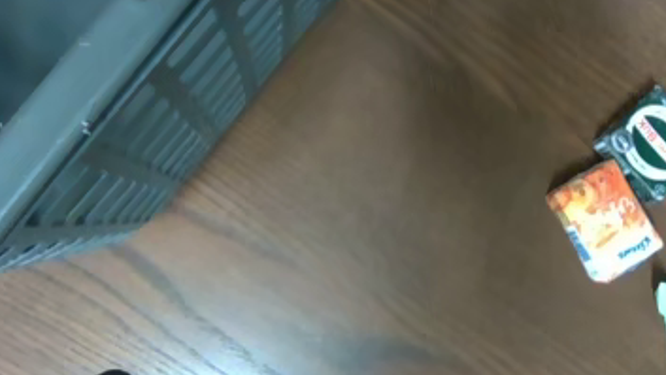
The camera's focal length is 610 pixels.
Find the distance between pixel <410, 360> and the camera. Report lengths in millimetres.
425 millimetres

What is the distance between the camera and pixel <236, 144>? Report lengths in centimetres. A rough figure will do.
44 centimetres

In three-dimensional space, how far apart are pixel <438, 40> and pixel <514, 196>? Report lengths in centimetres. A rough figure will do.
13 centimetres

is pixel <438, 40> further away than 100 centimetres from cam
nope

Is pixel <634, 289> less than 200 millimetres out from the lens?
nope

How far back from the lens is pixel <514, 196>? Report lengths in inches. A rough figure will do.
17 inches

